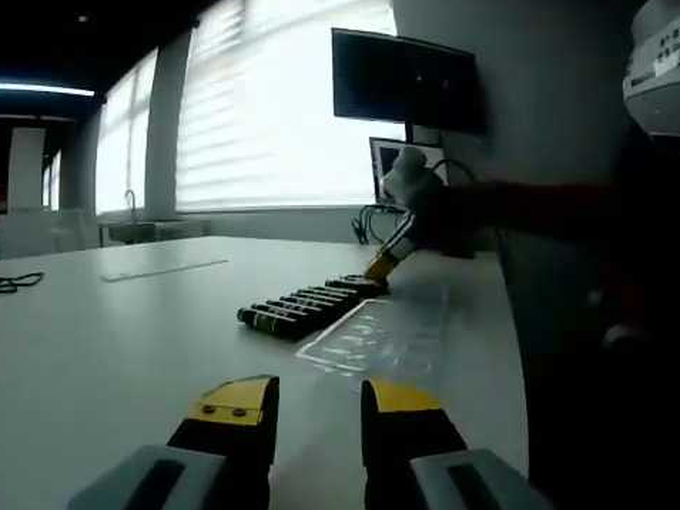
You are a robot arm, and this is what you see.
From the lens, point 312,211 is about 176.0cm away.
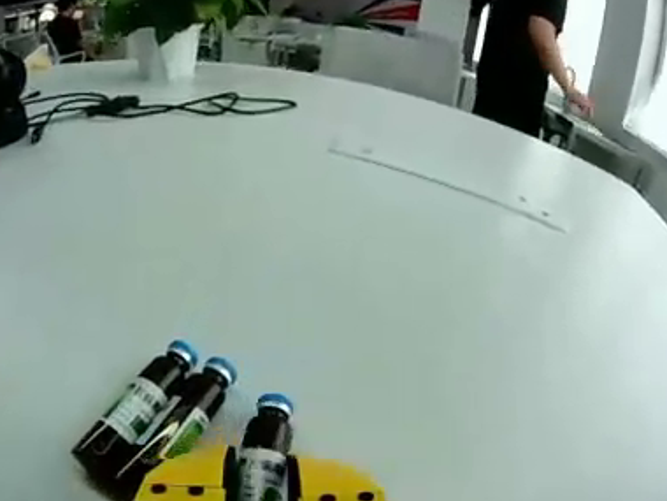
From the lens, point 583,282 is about 28.8cm away.
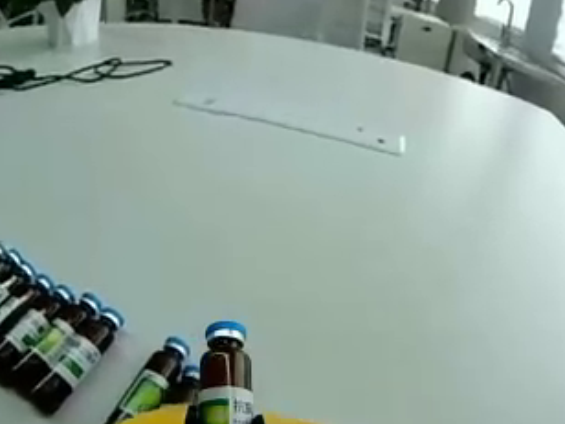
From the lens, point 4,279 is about 19.6cm away.
